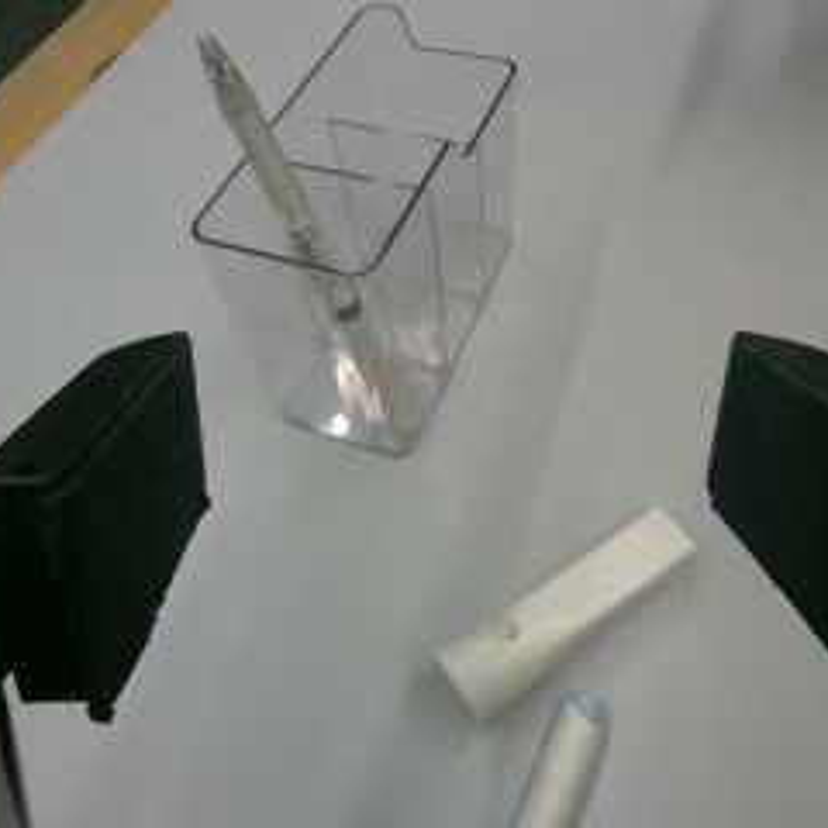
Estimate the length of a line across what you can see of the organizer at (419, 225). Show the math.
Physical size ≈ 14.7 cm
Opposite edges: (274, 400), (440, 52)
Size in pixels = √((440 - 274)² + (400 - 52)²) = 386 px
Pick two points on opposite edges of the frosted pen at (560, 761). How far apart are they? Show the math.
Physical size ≈ 1.7 cm
Opposite edges: (540, 754), (596, 774)
Size in pixels = √((596 - 540)² + (774 - 754)²) = 59 px
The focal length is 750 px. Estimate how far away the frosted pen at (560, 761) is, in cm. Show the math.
Distance = focal length · physical size / size in pixels = 750 · 1.7 / 59 = 21.6 cm
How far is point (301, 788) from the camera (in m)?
0.23
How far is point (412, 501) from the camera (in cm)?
27.8
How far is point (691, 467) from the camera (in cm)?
27.2
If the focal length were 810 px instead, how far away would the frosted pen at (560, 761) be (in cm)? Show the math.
Distance = focal length · physical size / size in pixels = 810 · 1.7 / 59 = 23.3 cm
